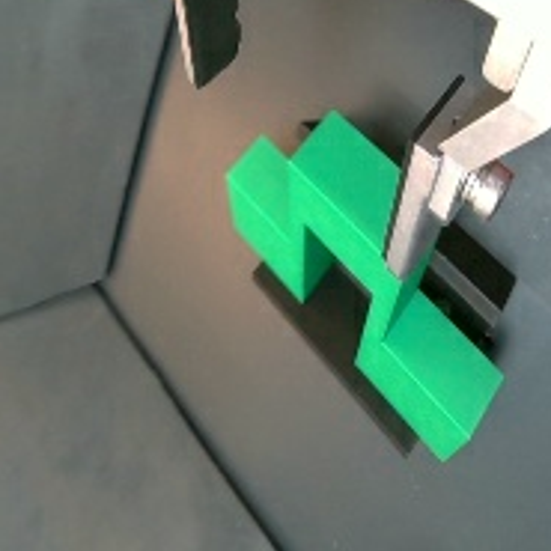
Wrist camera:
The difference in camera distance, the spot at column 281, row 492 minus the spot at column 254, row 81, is 5.0 cm.
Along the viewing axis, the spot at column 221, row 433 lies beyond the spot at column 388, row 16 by 13.2 cm.
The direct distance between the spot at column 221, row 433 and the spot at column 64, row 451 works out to 13.9 cm.
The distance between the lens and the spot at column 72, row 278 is 42.7 cm.
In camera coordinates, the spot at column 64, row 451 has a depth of 40.2 cm.
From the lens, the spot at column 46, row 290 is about 43.0 cm away.
